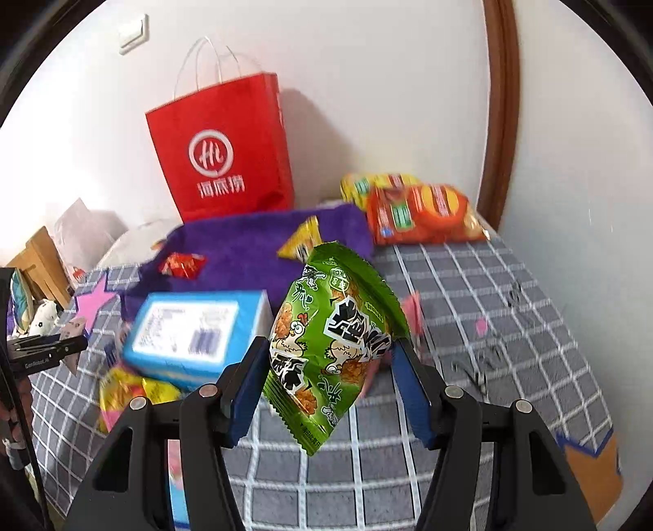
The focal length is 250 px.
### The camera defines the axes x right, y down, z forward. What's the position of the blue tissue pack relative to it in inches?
[-5.3, 2.1, 7.7]

